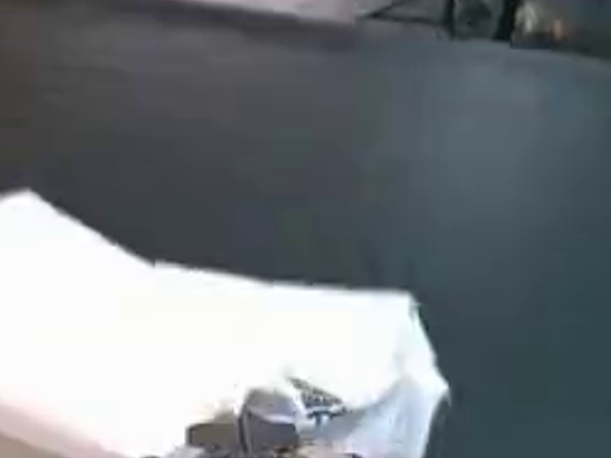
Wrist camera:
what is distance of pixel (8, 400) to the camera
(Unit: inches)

9 inches

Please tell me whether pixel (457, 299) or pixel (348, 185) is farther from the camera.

pixel (348, 185)

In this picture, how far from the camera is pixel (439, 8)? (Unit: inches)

112 inches

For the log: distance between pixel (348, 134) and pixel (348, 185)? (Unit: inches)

2 inches

